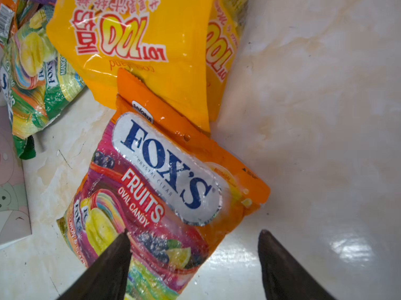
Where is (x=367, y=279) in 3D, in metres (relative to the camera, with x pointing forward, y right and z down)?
(0.109, 0.094, 0.068)

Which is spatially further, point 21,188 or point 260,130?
point 21,188

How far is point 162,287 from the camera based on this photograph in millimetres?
122

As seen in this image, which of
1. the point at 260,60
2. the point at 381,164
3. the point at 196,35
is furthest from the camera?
the point at 260,60

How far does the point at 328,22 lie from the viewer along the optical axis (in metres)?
0.117

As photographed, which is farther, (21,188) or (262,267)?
(21,188)

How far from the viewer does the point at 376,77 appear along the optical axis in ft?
0.356

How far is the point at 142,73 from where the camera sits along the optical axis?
0.418 ft

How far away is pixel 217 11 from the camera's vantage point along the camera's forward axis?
0.310 ft

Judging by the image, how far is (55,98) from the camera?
0.176 meters

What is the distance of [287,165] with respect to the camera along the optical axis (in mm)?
124

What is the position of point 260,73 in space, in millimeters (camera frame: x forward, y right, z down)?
(131, 44, -53)

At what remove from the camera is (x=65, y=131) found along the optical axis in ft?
0.678

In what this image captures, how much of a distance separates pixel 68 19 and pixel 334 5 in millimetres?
177

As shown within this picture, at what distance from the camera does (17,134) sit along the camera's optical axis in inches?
7.44

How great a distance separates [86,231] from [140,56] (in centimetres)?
13.2

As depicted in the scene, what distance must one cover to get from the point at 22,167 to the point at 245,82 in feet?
1.006

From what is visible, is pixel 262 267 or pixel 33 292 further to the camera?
pixel 33 292

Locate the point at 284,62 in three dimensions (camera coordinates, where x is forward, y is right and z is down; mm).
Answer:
(125, 59, -59)

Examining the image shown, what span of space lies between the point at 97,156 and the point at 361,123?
0.187 metres

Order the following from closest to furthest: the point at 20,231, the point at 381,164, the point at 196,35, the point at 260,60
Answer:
the point at 196,35, the point at 381,164, the point at 260,60, the point at 20,231

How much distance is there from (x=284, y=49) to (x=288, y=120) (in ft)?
0.157

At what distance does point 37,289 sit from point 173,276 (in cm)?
21.9
